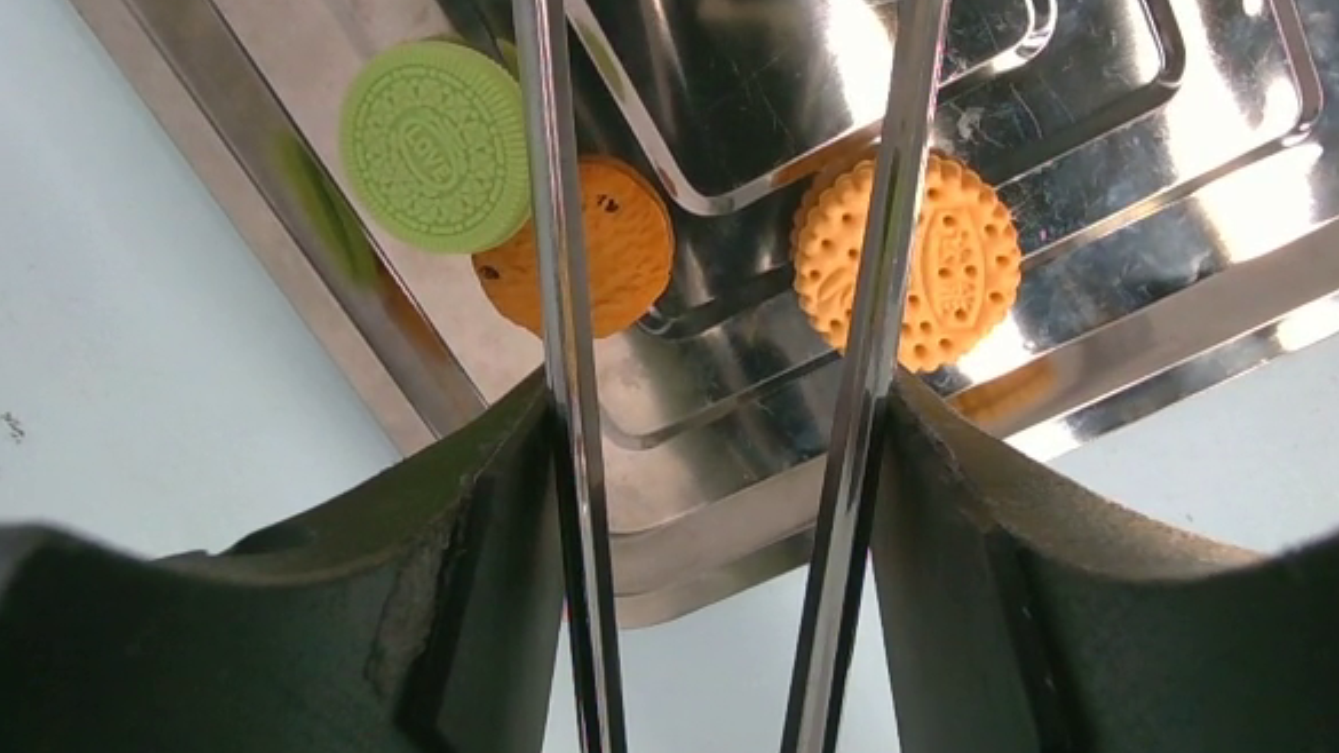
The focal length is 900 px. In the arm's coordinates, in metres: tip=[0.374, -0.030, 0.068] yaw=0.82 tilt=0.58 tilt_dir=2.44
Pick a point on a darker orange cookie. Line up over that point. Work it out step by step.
Darker orange cookie: pixel (628, 232)
Going straight down, the gripper lands at: (730, 268)
Gap right in the image ≈ -0.022 m
Gap up in the image ≈ 0.011 m
Image right, in the arm's axes = (cos(yaw), sin(yaw)) = (cos(0.82), sin(0.82)) = (0.682, 0.731)
Image up, in the arm's axes = (-sin(yaw), cos(yaw)) = (-0.731, 0.682)
Move = gap right × image right + gap up × image up = -0.022 × (0.682, 0.731) + 0.011 × (-0.731, 0.682) = (-0.023, -0.009) m
Goal = tip + move = (0.374, -0.030) + (-0.023, -0.009) = (0.351, -0.039) m
Distance to move = √((-0.023)² + (-0.009)²) = 0.025 m
Lined up before the move (within 0.02 m)? 0.025 ≥ 0.02, so no
